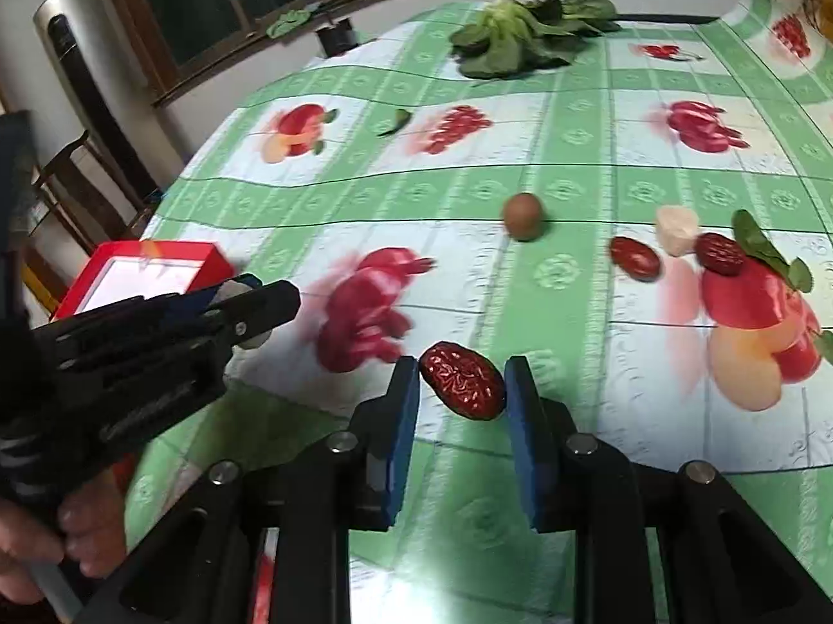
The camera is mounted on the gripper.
- How far is the smooth brown fruit at [523, 214] from the wrinkled red date at [463, 380] in cm?
- 11.0 centimetres
- Next: the wrinkled red date or the smooth brown fruit, which is closer to the camera?
- the wrinkled red date
- how long is the wrinkled red date
Give it in cm.
- 3.0 centimetres
- Tell me the width of the smooth brown fruit in the real world. Give it in cm.
- 2.3 centimetres
- How broad is the wrinkled red date in cm?
- 1.9 centimetres
